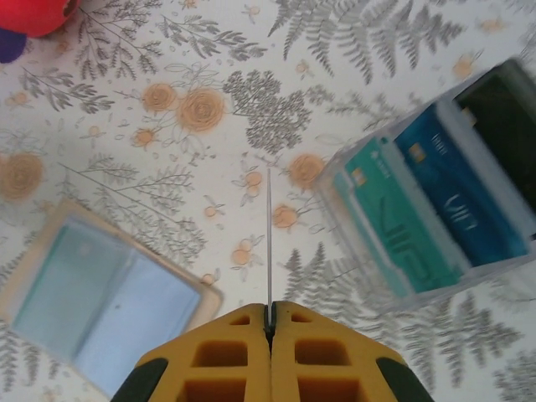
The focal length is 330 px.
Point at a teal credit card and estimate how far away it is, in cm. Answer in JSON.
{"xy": [408, 243], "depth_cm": 19.8}
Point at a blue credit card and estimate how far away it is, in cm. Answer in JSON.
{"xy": [466, 207], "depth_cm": 18.3}
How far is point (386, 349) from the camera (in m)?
0.07
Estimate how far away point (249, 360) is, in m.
0.06
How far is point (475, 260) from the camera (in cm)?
18.1
